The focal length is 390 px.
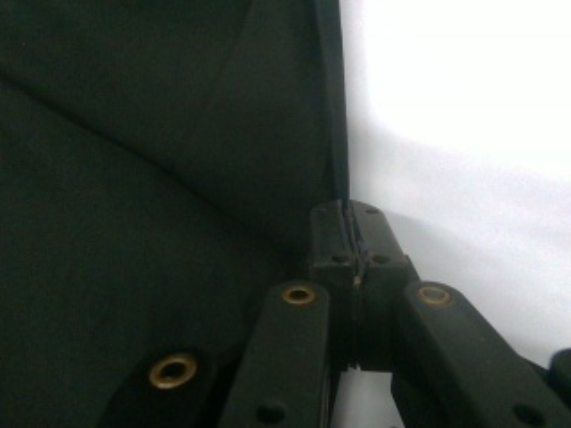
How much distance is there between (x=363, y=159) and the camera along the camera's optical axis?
143mm

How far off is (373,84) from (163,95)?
0.288 feet

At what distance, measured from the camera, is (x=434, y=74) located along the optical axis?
0.144 m

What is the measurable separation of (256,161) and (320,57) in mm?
46

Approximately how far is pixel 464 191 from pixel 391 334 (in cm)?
8.2

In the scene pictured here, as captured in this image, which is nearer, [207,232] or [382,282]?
[382,282]

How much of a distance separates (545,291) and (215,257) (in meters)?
0.119

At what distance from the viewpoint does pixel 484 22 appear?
0.469 ft

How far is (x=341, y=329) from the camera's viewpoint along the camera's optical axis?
79mm

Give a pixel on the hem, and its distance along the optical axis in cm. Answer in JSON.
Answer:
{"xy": [332, 134], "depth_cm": 14.1}

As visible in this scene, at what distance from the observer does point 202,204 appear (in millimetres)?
162

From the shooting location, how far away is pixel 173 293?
0.491 feet

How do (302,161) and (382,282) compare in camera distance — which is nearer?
(382,282)

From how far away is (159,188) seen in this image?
16.4 cm

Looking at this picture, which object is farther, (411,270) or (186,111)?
(186,111)

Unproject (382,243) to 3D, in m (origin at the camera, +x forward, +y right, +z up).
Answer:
(0.086, 0.022, -0.007)

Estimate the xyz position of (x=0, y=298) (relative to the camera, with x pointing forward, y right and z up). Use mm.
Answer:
(163, -116, -34)

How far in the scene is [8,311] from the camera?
16.1 centimetres
